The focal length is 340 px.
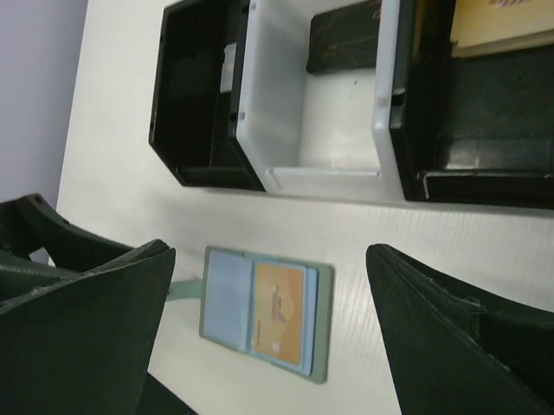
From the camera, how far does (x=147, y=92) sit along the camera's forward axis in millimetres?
463

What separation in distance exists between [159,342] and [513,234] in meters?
0.397

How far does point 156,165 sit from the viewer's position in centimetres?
44.1

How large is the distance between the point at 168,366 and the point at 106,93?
0.420 m

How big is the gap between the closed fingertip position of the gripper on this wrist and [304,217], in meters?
0.162

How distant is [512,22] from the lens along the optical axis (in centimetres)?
20.4

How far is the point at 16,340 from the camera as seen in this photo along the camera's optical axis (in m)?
0.057

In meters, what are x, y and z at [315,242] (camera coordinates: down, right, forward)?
(0.036, 0.033, 0.301)

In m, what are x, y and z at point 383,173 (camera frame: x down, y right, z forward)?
(-0.019, 0.069, 0.219)

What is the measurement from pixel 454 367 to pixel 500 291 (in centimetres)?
18.0

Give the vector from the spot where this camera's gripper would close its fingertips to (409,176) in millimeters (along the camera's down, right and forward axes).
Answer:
(-35, 85, 62)

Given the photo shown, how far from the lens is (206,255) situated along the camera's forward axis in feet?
1.235

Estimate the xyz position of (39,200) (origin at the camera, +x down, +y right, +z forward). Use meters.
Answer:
(-0.002, -0.218, 0.299)

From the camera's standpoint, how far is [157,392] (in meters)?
0.414

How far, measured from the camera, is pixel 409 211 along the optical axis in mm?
256

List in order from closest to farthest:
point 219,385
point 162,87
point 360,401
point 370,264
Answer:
point 370,264, point 360,401, point 162,87, point 219,385

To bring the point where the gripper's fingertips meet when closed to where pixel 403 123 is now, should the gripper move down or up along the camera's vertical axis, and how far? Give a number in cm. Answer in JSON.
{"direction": "up", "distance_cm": 6.3}

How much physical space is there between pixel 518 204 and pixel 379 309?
12.4cm

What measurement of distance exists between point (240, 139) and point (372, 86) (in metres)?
0.117

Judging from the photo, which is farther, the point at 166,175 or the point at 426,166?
the point at 166,175

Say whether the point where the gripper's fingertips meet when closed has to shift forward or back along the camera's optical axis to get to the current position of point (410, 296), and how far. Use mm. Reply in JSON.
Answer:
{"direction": "back", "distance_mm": 49}

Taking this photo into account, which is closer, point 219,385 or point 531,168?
point 531,168

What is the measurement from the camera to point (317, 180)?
0.258m

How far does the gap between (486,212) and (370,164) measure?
90mm

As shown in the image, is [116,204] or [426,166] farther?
[116,204]

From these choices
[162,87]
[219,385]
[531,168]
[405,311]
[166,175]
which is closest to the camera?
[405,311]

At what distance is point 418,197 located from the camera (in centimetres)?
22.2
